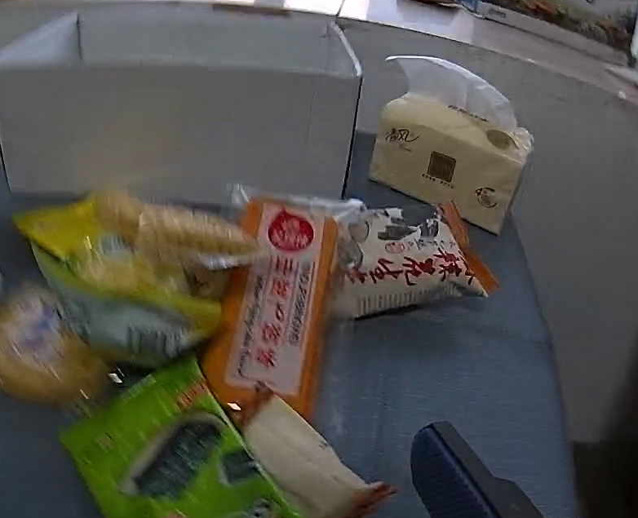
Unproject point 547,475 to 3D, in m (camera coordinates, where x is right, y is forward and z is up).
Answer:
(0.136, 0.245, -0.116)

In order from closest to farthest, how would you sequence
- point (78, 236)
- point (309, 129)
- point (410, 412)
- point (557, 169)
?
point (410, 412) < point (78, 236) < point (309, 129) < point (557, 169)

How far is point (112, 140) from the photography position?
353 mm

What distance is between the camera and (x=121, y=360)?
0.724 ft

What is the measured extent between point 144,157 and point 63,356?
0.186 meters

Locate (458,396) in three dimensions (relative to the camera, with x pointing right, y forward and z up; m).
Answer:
(0.084, 0.280, -0.078)

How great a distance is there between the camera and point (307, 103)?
34.6 centimetres

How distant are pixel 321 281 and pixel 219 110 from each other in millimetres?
157

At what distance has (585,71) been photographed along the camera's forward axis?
56.3cm

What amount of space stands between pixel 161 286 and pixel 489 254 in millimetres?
287

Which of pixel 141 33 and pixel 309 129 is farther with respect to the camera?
pixel 141 33

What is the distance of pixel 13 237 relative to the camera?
324 mm

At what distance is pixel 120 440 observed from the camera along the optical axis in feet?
0.658

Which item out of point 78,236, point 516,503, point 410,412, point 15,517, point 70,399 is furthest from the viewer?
point 78,236

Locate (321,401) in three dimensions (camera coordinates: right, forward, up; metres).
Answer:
(0.003, 0.261, -0.075)

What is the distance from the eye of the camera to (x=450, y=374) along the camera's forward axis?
293 millimetres

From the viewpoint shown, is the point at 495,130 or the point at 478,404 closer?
the point at 478,404

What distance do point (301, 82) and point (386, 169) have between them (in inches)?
5.56

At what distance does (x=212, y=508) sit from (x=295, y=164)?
0.261 meters

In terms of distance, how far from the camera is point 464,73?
382 mm

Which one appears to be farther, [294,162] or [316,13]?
[316,13]

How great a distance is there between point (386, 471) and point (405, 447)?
0.73 inches

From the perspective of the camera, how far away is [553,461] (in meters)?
0.253
